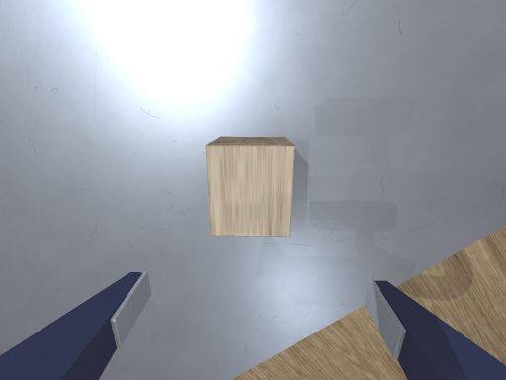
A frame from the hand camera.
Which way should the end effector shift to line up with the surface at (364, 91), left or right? Right
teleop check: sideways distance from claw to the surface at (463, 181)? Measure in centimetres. Right: 18 cm
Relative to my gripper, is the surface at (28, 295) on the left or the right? Left
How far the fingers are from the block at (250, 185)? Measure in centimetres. 8 cm
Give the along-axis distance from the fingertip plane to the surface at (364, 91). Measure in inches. 6 in
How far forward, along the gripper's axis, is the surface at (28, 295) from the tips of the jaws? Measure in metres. 0.14 m
